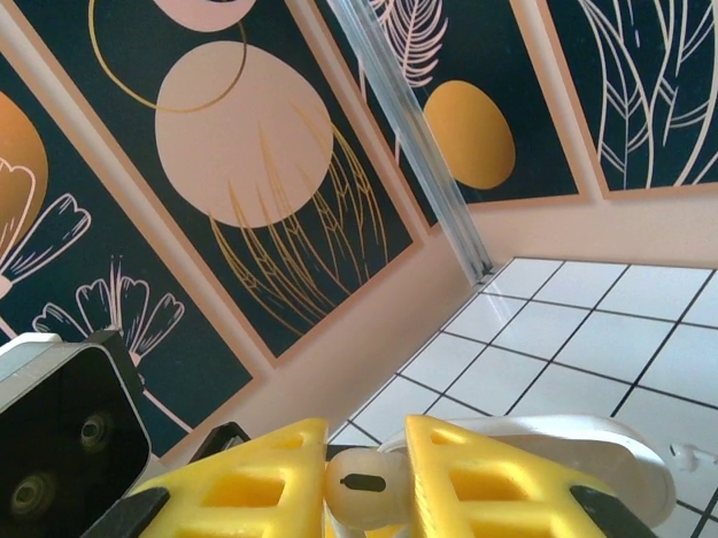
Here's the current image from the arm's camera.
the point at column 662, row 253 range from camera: 0.580 m.
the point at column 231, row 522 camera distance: 0.057 m.
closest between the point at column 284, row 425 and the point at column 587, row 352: The point at column 587, row 352.
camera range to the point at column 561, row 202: 0.652 m.
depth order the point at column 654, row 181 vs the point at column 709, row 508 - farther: The point at column 654, row 181.
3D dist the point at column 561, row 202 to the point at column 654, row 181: 0.133 m.
